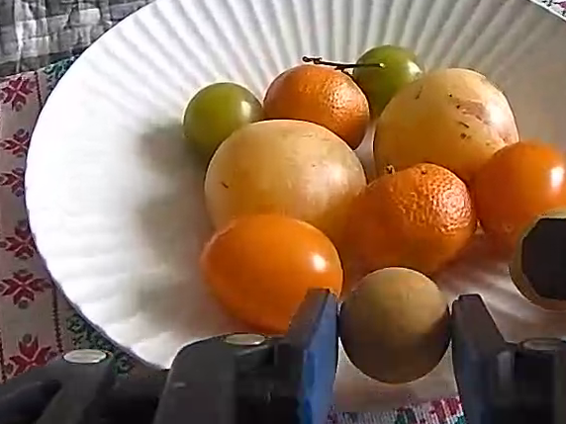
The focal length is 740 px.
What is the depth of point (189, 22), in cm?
29.3
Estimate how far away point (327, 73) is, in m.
0.263
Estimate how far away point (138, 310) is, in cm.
19.1
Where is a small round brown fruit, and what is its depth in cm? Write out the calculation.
Location: (395, 312)
Endpoints: (390, 267), (397, 382)
Span in the image = sqrt((397 - 390)^2 + (382 - 267)^2) = 115 px
Real span: about 2.4 cm
Distance = focal length * real span / span in the image = 740 * 2.4 / 115 = 15.4 cm
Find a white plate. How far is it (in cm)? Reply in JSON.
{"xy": [115, 197], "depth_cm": 23.2}
